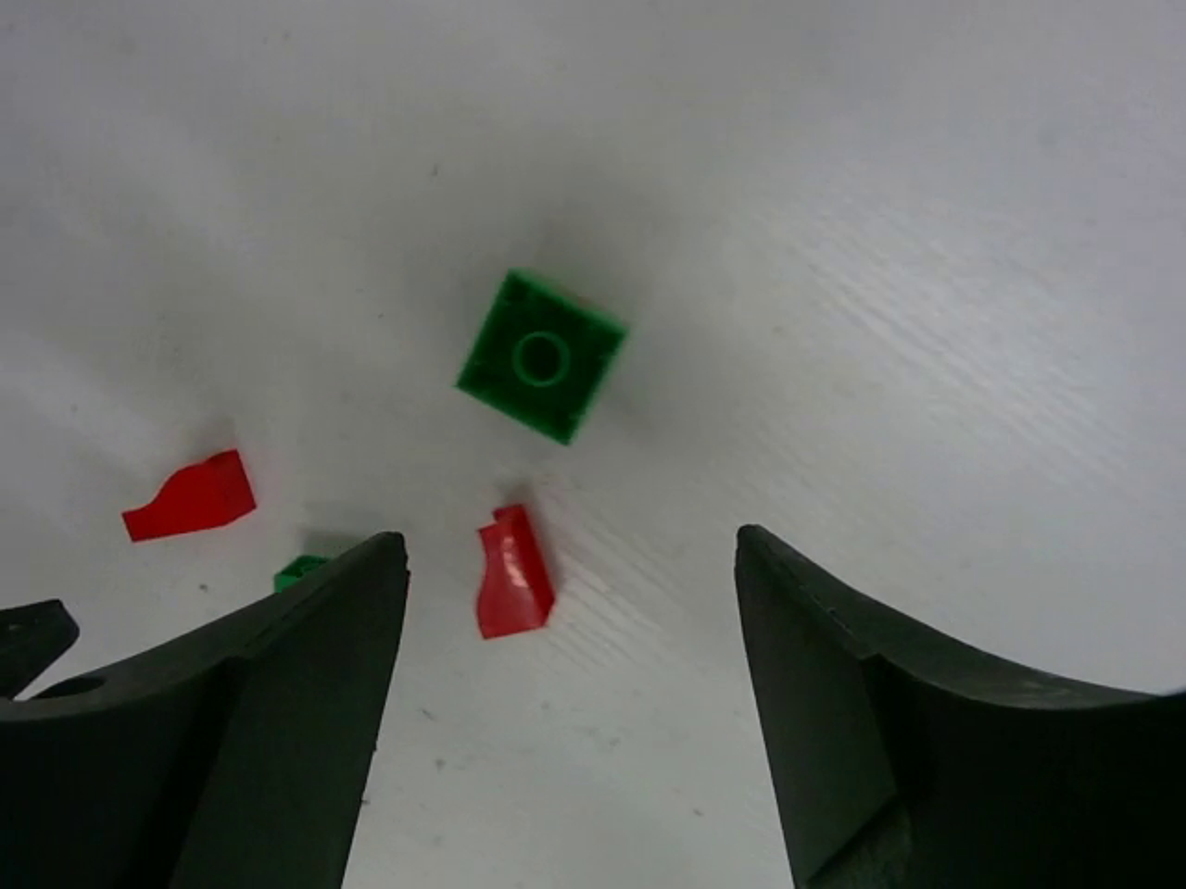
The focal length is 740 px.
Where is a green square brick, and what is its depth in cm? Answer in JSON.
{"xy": [542, 356], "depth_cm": 17.6}
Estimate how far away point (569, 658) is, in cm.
21.9
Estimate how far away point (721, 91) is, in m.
0.17
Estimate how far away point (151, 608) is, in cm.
23.4
